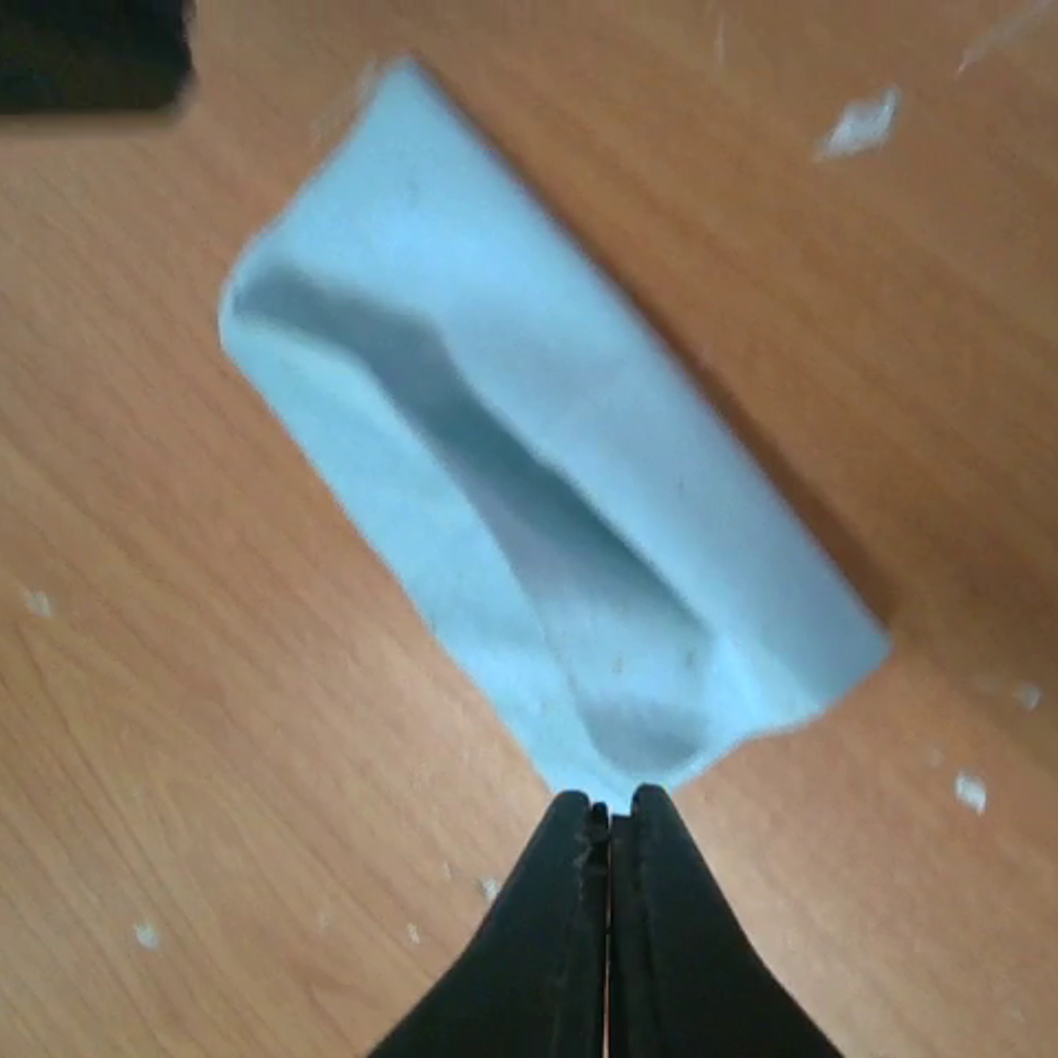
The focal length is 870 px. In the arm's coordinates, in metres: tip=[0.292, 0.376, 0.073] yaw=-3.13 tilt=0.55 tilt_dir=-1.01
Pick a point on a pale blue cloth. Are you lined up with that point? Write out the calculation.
Pale blue cloth: pixel (594, 549)
Spot straight below the gripper: (713, 705)
Offset right in the image ≈ -0.021 m
Offset up in the image ≈ 0.027 m
Image right, in the arm's axes = (cos(yaw), sin(yaw)) = (cos(-3.13), sin(-3.13)) = (-1.000, -0.012)
Image up, in the arm's axes = (-sin(yaw), cos(yaw)) = (0.012, -1.000)
Move = offset right × image right + offset up × image up = -0.021 × (-1.000, -0.012) + 0.027 × (0.012, -1.000) = (0.021, -0.027) m
Goal = tip + move = (0.292, 0.376) + (0.021, -0.027) = (0.313, 0.349) m
Length of the move = √(0.021² + (-0.027)²) = 0.034 m
Lined up (within 0.02 m)? 0.034 ≥ 0.02, so no
